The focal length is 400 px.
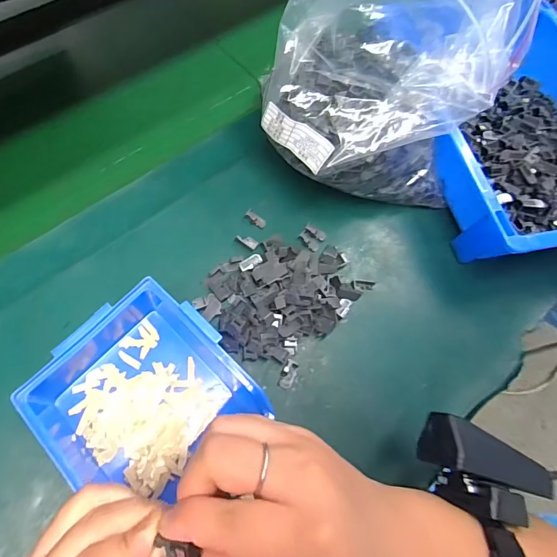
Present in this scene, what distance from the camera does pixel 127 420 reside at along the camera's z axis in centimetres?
31.9

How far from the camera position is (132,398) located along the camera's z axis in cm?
32.5

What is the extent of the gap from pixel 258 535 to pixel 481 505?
144 mm

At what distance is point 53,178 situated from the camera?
0.38 meters

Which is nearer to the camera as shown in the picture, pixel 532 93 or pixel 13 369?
pixel 13 369

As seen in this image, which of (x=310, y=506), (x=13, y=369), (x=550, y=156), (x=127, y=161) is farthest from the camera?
(x=550, y=156)

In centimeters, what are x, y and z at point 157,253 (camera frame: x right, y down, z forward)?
(-11.7, -2.6, 36.8)

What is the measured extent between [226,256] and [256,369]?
4.00 inches

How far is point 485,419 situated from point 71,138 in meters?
1.24

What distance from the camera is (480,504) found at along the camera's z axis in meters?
0.27

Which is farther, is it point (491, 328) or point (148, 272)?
point (491, 328)

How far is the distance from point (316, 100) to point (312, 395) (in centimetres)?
24.5

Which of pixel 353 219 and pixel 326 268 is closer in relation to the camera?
pixel 326 268

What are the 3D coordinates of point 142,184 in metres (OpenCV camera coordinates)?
(-0.146, -0.099, 0.393)

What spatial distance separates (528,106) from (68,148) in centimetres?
51.9

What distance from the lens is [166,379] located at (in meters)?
0.34

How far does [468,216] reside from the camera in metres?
0.40

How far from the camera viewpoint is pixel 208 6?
0.54 m

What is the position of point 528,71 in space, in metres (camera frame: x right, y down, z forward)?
(0.313, -0.271, 0.534)

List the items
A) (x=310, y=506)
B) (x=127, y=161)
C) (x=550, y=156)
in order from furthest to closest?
(x=550, y=156) → (x=127, y=161) → (x=310, y=506)

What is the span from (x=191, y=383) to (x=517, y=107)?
45.7 cm

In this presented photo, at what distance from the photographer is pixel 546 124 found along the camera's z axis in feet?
1.54

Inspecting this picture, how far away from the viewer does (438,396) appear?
1.258 feet
